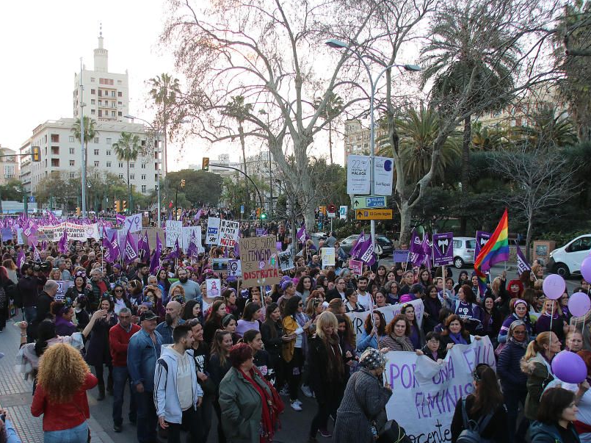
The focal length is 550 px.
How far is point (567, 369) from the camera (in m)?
4.469
